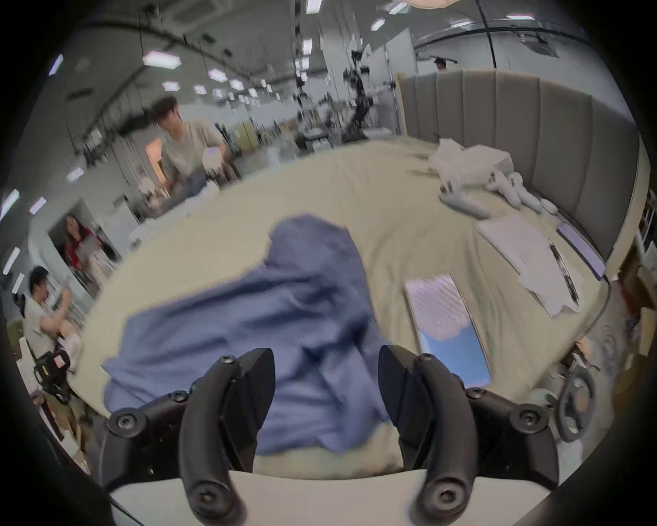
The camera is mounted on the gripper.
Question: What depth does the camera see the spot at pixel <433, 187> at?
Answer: 0.426 m

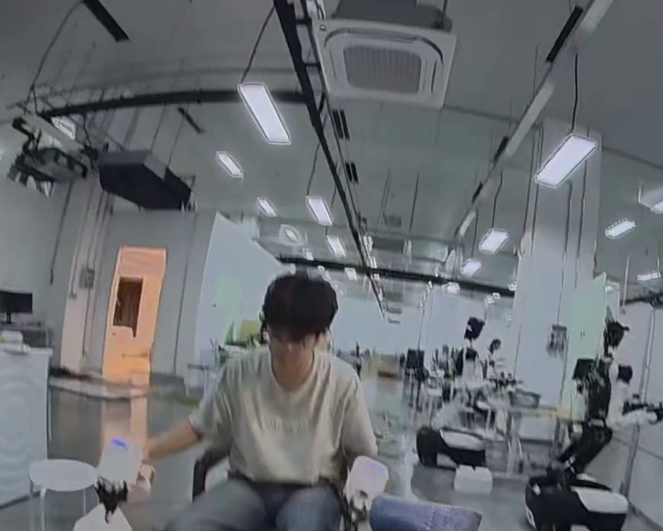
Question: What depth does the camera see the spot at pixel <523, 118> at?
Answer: 4.910 m

